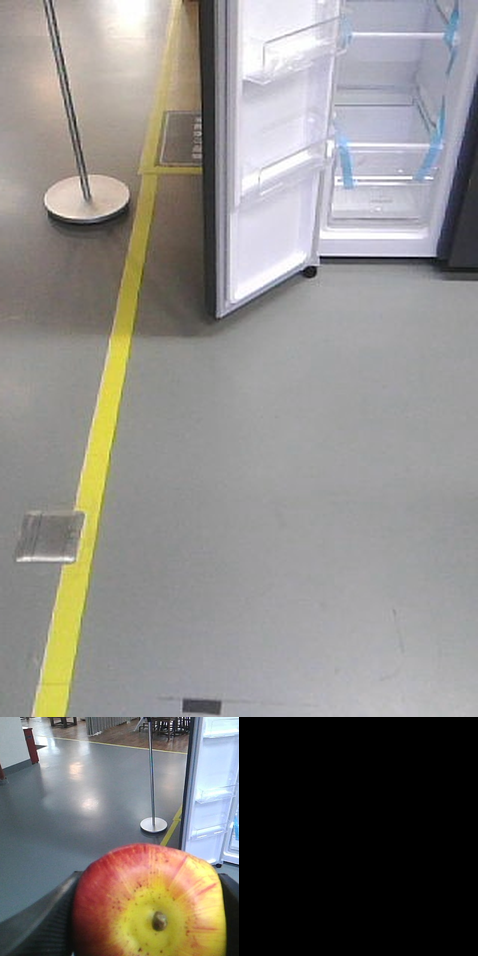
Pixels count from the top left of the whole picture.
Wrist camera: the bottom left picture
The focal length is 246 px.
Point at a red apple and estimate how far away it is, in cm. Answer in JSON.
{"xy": [150, 903], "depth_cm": 9.5}
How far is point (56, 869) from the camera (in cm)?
194.8
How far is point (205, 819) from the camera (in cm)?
162.2
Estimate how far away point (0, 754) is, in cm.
337.6
